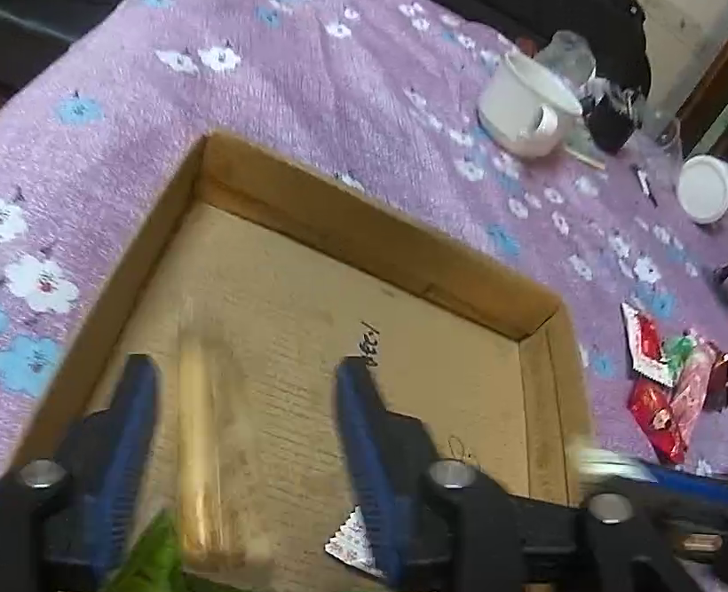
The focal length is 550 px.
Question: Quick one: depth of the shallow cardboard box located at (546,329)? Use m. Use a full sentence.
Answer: The shallow cardboard box located at (546,329) sits 0.276 meters from the camera.

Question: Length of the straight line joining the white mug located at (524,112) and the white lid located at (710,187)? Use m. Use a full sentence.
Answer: In the real scene, the white mug located at (524,112) and the white lid located at (710,187) are separated by 0.373 meters, point to point.

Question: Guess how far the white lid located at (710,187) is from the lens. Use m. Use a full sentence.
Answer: The white lid located at (710,187) lies at roughly 0.593 meters from the camera.

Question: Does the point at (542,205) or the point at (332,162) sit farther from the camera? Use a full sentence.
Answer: Between the point at (332,162) and the point at (542,205), the one that lies farther from the camera is the point at (542,205).

